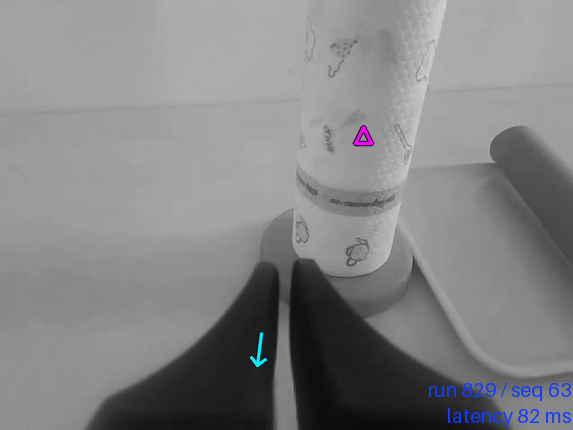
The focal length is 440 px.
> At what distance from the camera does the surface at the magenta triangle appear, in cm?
25.9 cm
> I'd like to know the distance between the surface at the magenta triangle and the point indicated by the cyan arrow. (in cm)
20.7 cm
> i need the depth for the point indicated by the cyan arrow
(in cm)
6.8 cm
